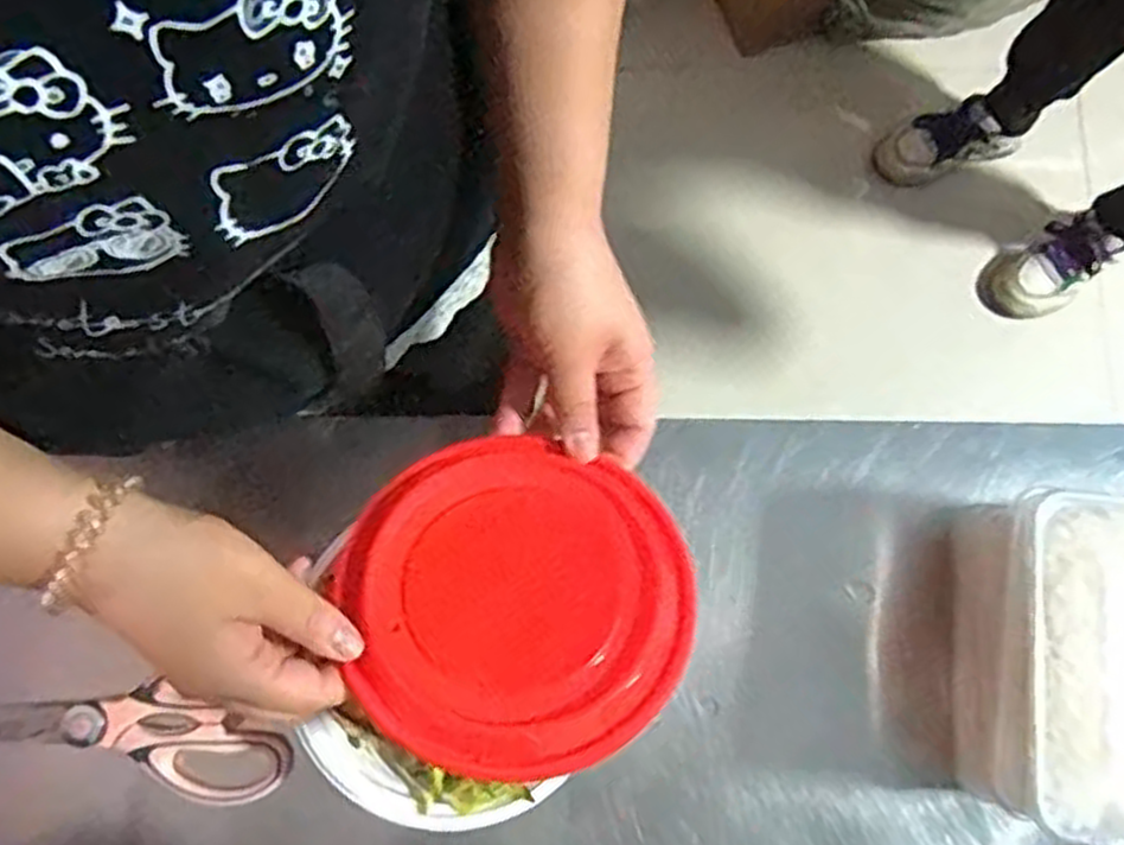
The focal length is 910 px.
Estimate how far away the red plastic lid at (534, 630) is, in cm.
42.3
